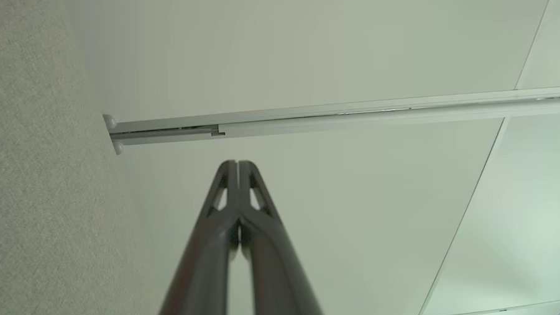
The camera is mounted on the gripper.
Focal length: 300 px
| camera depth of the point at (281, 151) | 84.0 cm. |
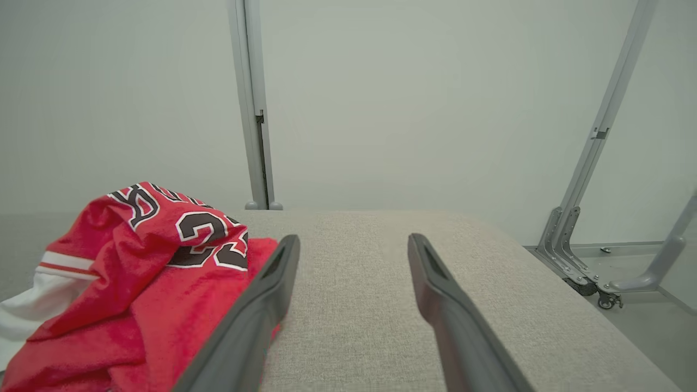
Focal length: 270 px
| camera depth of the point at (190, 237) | 23.5 cm. |
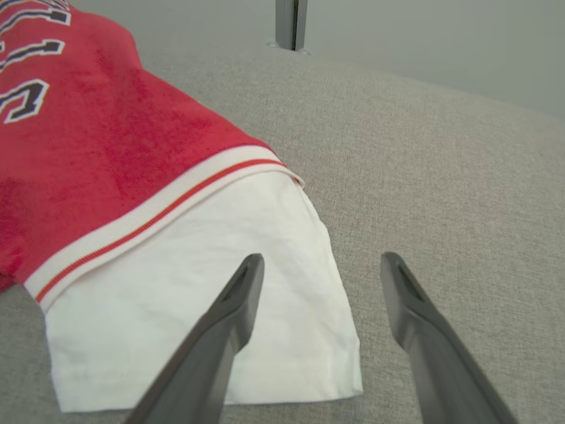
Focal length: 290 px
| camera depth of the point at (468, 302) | 14.9 cm. |
